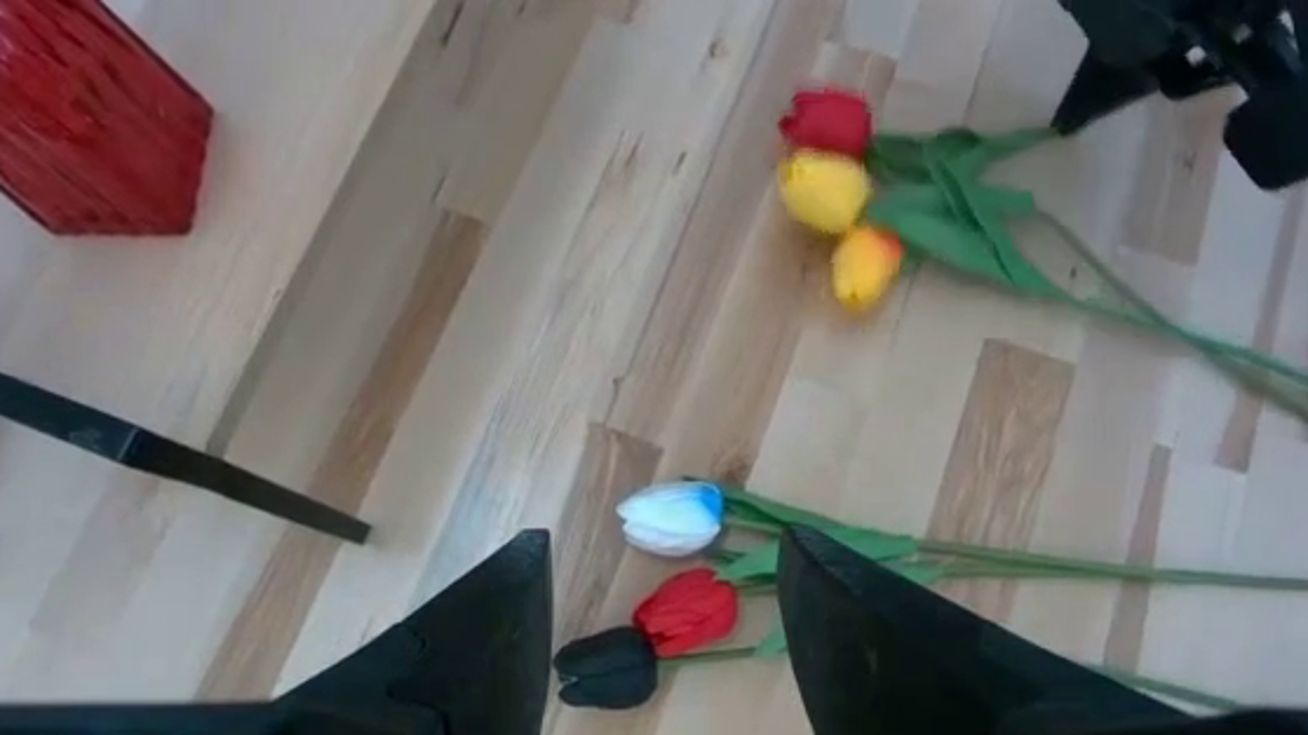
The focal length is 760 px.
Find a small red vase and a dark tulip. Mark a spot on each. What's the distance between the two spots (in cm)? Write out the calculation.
Small red vase: at (38, 83), depth ≈ 20.9 cm
Dark tulip: at (607, 661), depth ≈ 32.7 cm
Difference across the image ≈ 25.2 cm
Depth difference = 32.7 - 20.9 = 11.8 cm
Straight-line distance = sqrt(difference across the image^2 + depth difference^2) = sqrt(25.2^2 + 11.8^2) = 27.8 cm
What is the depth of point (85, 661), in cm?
36.7
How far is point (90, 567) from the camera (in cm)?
37.9
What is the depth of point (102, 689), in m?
0.363
